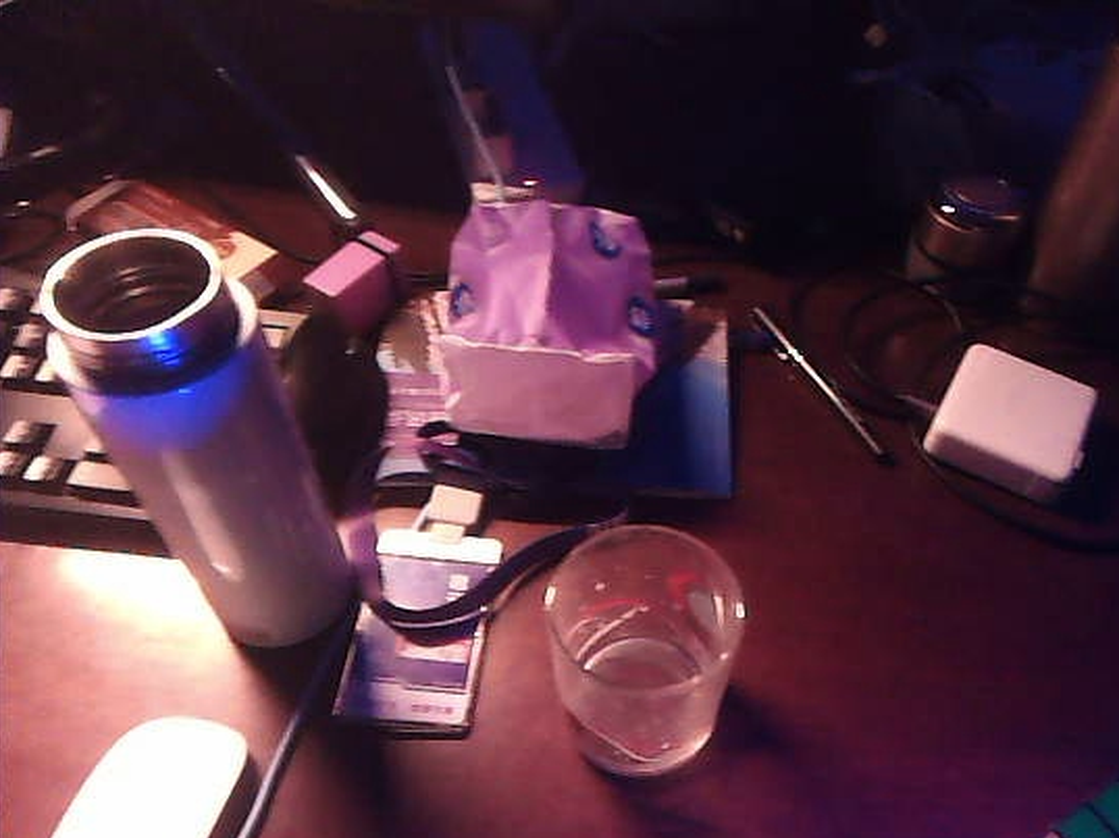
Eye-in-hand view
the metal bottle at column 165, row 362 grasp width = 6 centimeters.
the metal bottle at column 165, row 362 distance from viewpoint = 31 centimeters.
